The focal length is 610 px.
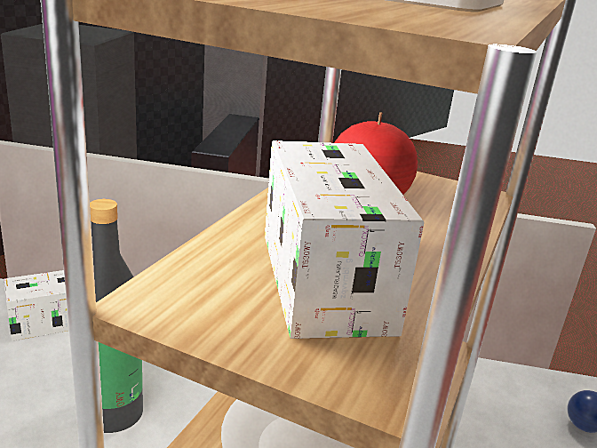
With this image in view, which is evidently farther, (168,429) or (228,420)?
(168,429)

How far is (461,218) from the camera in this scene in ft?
0.748

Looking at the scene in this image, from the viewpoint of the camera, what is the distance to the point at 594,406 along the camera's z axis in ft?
2.705

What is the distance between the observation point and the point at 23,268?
1341mm

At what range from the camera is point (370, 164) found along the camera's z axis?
0.403m

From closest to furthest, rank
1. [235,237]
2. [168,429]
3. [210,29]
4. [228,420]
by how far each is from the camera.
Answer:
[210,29], [235,237], [228,420], [168,429]

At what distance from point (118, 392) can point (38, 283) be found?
0.929 ft

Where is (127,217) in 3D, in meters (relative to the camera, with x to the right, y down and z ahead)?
(-0.352, -0.014, 1.247)

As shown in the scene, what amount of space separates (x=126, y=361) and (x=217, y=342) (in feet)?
1.430

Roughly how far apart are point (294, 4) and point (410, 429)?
7.82 inches

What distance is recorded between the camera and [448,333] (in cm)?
24.8

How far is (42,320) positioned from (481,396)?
0.668 m

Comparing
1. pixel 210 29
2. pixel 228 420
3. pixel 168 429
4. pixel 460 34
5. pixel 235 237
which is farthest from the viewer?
pixel 168 429

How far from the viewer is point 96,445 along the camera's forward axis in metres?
0.391

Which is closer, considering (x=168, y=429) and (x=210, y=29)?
(x=210, y=29)

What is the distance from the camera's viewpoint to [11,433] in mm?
752

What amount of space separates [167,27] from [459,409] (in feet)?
1.924

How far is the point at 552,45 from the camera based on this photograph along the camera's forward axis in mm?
527

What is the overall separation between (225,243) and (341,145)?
0.111 metres

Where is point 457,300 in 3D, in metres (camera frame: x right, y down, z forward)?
(0.063, 0.030, 0.241)

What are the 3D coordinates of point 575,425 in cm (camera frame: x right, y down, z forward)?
(38.4, 28.0, 84.6)

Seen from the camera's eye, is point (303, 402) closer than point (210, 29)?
No

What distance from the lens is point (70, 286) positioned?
338mm
